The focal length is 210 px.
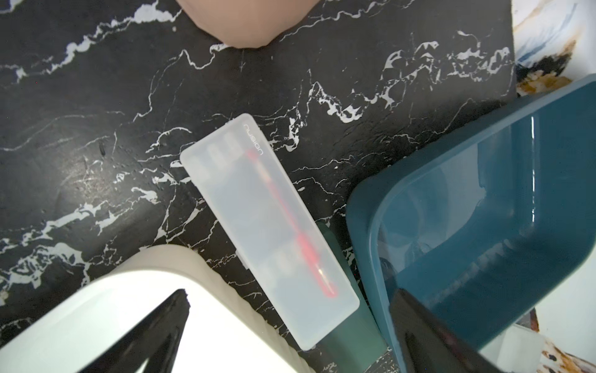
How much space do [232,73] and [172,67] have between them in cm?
4.8

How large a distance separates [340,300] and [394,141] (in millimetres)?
178

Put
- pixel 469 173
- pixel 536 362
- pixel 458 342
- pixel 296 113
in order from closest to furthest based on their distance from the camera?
pixel 458 342
pixel 296 113
pixel 469 173
pixel 536 362

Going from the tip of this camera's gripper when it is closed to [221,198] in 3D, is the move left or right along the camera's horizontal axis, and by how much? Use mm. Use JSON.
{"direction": "left", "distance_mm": 58}

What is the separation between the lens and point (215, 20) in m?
0.134

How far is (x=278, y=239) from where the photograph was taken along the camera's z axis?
18.4cm

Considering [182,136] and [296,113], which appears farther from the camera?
[296,113]

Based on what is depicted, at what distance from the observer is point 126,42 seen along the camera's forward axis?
161mm

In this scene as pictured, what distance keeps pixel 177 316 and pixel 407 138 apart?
0.898 feet

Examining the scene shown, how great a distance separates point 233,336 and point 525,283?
39.7cm

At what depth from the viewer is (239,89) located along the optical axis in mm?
192

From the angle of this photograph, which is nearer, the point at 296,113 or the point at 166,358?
the point at 166,358

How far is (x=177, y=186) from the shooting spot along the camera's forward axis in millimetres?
191

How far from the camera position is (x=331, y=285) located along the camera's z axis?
7.55 inches

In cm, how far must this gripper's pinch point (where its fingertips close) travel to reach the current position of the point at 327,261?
10.4

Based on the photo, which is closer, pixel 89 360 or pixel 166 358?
pixel 166 358

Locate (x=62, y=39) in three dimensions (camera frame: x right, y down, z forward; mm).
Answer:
(-166, -96, 151)

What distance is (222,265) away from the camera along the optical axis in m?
0.217

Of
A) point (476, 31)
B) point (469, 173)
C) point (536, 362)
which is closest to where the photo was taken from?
point (476, 31)

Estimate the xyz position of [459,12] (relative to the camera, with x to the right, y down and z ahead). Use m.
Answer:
(0.201, -0.188, 0.247)

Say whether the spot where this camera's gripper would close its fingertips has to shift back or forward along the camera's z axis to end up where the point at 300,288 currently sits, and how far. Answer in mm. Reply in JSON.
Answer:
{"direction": "forward", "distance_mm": 93}

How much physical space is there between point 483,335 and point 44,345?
17.94 inches

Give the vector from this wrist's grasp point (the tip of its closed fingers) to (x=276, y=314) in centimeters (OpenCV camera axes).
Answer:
(-1.8, 9.5, 15.0)

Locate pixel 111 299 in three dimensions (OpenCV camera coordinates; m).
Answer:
(-0.156, 0.096, 0.181)

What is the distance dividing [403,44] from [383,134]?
0.094 metres

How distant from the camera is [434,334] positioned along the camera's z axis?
7.2cm

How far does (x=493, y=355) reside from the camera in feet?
1.059
